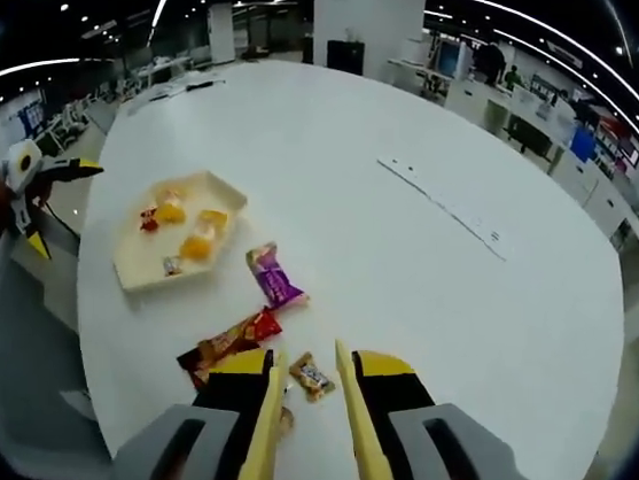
- pixel 241,109 z-depth: 63.6 cm.
- dist pixel 241,109 to pixel 364,122: 36.9 cm.
- pixel 495,131 z-depth: 195.0 cm.
